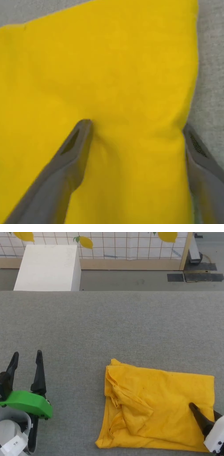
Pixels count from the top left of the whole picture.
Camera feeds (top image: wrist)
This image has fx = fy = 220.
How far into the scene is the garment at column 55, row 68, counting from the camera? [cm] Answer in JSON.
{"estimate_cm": 13.5}
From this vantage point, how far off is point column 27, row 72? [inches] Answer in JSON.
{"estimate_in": 5.8}
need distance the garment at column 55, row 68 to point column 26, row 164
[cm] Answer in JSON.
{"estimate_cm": 6.1}
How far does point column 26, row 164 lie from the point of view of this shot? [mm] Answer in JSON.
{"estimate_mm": 135}
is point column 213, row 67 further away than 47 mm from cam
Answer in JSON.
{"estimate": true}
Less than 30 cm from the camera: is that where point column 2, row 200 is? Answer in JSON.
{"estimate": true}
